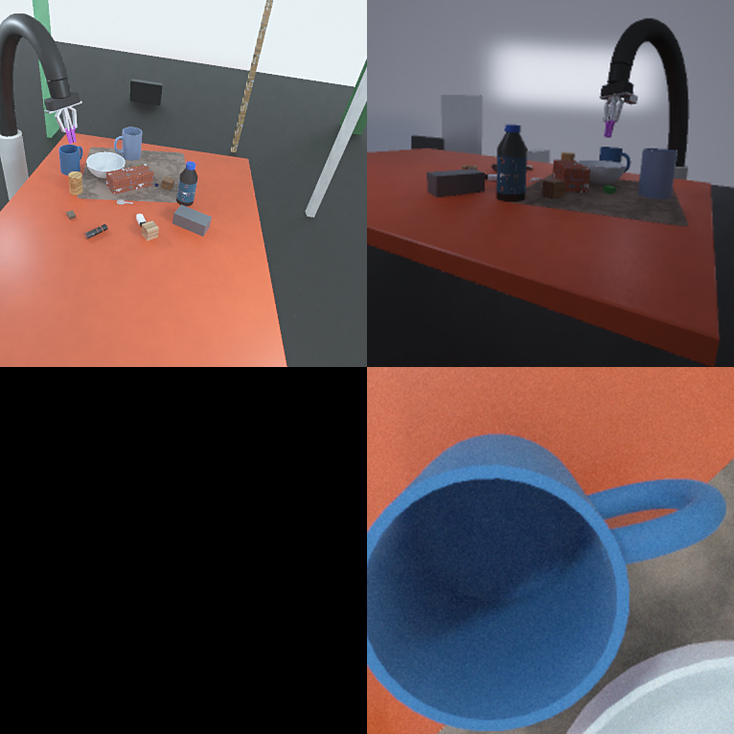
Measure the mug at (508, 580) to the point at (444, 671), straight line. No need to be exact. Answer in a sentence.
My estimate is 65 millimeters.
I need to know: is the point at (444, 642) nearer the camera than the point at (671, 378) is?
Yep
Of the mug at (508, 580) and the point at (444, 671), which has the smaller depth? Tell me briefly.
The point at (444, 671), it seems.
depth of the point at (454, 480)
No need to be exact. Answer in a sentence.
I'd estimate 133 millimeters.
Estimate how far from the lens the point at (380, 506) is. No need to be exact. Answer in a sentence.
Its depth is about 220 millimeters.
